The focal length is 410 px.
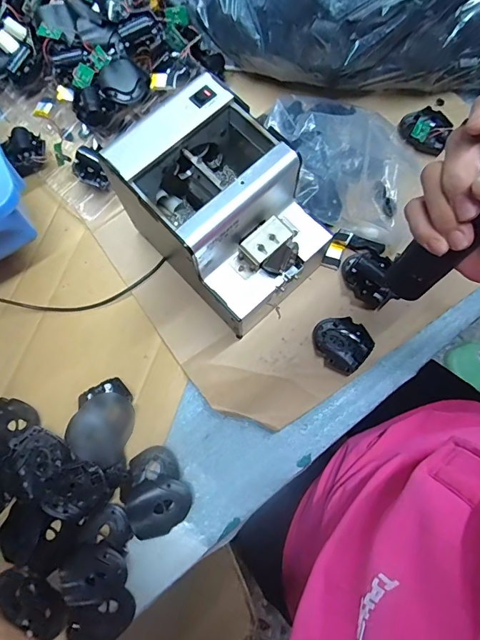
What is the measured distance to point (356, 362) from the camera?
42.6 cm

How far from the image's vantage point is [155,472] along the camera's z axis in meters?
0.413

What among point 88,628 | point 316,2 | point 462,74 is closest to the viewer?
point 88,628

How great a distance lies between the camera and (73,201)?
0.494 meters

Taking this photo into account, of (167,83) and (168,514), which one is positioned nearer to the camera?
(168,514)

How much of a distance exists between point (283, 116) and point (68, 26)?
0.992 feet

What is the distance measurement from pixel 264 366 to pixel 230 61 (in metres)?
0.402

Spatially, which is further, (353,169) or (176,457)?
(353,169)

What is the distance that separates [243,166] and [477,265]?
0.241 m

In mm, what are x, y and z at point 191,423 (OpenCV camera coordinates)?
(-51, 107, 426)

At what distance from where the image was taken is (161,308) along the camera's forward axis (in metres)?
0.452

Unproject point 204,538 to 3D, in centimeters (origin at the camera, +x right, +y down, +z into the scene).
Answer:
(-3.4, 21.2, 39.8)

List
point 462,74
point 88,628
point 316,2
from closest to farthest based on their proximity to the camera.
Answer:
point 88,628 → point 316,2 → point 462,74

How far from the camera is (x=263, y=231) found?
1.211 ft

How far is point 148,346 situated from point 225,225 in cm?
17.3

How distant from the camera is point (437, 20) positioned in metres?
0.422

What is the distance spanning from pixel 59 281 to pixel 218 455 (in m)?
0.264

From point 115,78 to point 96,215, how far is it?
0.165 meters

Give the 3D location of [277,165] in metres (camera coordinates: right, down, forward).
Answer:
(0.031, -0.129, 0.341)

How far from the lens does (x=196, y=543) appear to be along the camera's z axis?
396 millimetres

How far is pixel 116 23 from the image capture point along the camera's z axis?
1.628 ft

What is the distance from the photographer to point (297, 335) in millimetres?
446

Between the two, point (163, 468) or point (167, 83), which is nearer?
point (163, 468)
